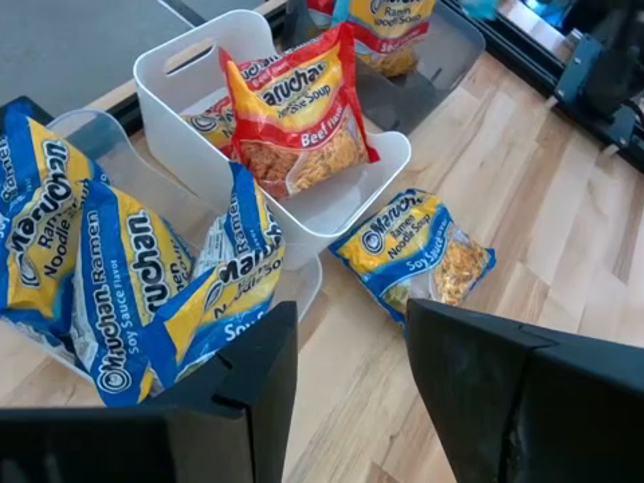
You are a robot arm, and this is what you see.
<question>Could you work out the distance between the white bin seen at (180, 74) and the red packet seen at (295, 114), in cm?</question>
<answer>10.8 cm.</answer>
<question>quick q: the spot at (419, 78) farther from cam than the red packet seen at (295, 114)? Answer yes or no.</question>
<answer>Yes.</answer>
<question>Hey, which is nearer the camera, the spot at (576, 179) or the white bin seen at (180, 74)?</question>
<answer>The white bin seen at (180, 74).</answer>
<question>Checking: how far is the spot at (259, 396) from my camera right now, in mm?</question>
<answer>66 mm.</answer>
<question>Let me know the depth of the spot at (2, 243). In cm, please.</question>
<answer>20.3 cm.</answer>
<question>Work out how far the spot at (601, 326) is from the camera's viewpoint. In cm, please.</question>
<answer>46.8 cm.</answer>
